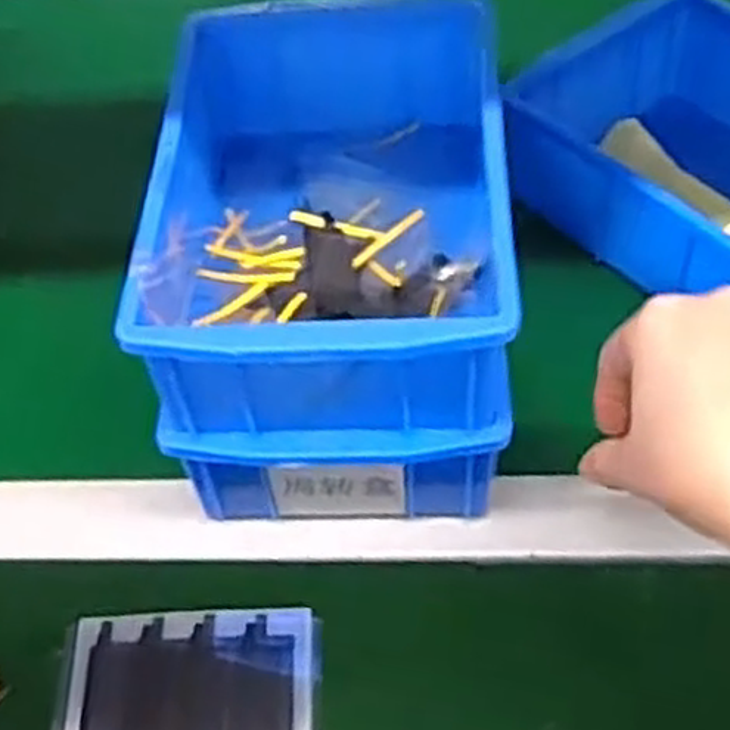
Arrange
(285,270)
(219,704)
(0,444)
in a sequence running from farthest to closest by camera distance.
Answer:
(0,444), (285,270), (219,704)

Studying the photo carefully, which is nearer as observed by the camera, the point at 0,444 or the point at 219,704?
the point at 219,704

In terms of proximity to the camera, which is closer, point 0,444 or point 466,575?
point 466,575

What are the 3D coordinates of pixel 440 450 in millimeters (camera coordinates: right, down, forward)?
(28, 33, 408)

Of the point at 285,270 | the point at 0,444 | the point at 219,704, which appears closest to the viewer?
the point at 219,704

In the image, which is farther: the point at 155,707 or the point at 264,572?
the point at 264,572

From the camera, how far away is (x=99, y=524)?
1.482ft

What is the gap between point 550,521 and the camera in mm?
445

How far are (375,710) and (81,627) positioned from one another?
123 millimetres

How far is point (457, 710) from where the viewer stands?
15.61 inches

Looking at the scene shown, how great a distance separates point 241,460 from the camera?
41.7cm

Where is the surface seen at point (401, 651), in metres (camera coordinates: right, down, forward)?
(0.014, 0.112, 0.416)

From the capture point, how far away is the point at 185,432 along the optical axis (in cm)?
41.1

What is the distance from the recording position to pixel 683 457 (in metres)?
0.327

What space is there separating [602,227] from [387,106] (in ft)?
0.388

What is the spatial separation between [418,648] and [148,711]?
4.21 inches

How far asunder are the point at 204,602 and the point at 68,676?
60 millimetres

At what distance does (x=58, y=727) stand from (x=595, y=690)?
20.3 cm

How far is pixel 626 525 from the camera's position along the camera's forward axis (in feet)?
1.426

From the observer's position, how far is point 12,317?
619 mm

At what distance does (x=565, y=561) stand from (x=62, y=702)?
0.678 ft

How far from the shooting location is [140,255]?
39.3cm

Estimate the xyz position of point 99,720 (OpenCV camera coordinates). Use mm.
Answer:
(-101, 135, 400)
